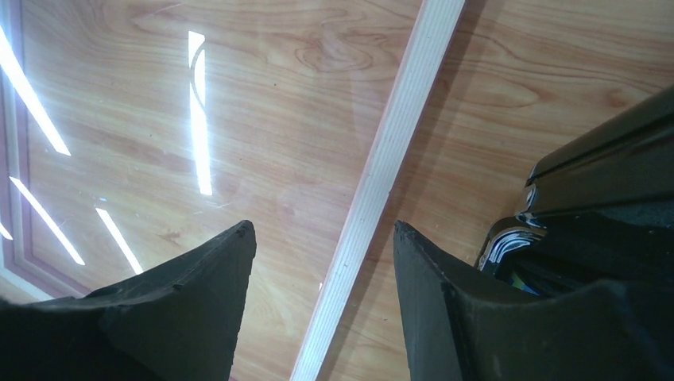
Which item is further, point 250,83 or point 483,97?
point 250,83

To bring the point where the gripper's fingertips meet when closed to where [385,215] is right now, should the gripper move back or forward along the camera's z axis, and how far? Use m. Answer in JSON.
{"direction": "forward", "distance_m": 0.055}

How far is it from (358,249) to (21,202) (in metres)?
0.341

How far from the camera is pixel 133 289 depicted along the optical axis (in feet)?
0.250

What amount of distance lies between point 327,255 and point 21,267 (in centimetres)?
35.2

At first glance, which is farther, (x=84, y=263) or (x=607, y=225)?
(x=84, y=263)

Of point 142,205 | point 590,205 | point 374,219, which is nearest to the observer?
point 590,205

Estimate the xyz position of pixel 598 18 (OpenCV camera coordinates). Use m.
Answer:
(0.116, -0.074, 0.147)

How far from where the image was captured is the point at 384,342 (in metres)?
0.228

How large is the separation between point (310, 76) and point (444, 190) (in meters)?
0.100

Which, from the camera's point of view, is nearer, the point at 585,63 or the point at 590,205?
the point at 590,205

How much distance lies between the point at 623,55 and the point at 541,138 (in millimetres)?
45

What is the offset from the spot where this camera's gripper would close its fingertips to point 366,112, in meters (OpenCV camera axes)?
(0.025, -0.061, 0.043)

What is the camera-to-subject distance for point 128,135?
0.258 meters

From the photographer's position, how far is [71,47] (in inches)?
10.01

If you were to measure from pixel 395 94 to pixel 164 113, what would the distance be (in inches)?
6.47

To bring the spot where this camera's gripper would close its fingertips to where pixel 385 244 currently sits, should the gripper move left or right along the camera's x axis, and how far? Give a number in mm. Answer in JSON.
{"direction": "right", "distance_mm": 38}

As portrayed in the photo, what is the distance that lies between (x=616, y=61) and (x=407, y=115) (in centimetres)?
9.3

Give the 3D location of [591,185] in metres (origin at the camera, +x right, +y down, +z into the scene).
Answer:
(0.088, -0.001, 0.115)

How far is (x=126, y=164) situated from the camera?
26.7 centimetres

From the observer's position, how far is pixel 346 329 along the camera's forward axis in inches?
9.27

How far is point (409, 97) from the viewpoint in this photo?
177 millimetres

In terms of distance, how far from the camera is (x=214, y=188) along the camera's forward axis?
243mm

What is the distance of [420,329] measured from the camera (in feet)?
0.308

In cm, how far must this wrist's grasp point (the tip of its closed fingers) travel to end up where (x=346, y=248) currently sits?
6.6

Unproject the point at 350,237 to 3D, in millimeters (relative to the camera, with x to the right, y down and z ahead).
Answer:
(11, 30, 208)

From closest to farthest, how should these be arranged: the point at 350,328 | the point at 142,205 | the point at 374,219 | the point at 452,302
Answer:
the point at 452,302 → the point at 374,219 → the point at 350,328 → the point at 142,205
